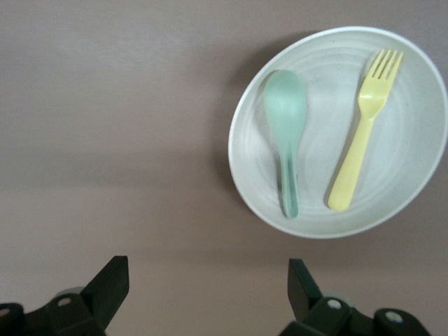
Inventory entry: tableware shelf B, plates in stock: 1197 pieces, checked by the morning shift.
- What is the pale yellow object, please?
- A fork
- Can you tell me how I should move the hand, sideways, vertically and forward or back, to get to the fork at (361, 143)? [centimeters] Answer in a sentence.
- The move is 14.3 cm to the right, 8.0 cm up and 10.8 cm forward.
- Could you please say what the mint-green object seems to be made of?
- It seems to be made of plastic.
- how far ahead along the gripper direction is the spoon at (285, 119)
[centimeters] Tell me briefly.
- 8.9 cm.
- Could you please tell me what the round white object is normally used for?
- It is normally used for holding or serving food.
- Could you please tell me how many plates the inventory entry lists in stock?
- The entry lists 1197 pieces in stock.
- is the plate at (414, 174) on the gripper's right side
- yes
